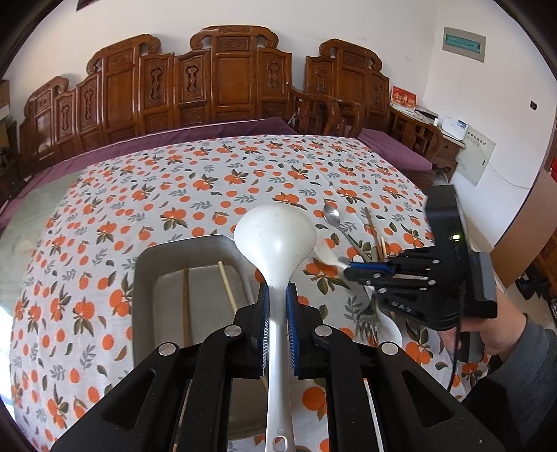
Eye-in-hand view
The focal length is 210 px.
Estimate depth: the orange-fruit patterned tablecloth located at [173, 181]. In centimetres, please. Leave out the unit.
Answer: 41.3
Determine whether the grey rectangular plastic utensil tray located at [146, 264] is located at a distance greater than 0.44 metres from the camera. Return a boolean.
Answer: False
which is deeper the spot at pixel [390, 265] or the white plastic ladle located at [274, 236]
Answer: spot at pixel [390, 265]
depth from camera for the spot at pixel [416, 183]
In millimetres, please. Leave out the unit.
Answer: 1038
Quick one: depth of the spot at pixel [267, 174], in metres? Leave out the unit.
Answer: 0.453
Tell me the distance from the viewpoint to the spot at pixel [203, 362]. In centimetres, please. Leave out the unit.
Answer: 5.9
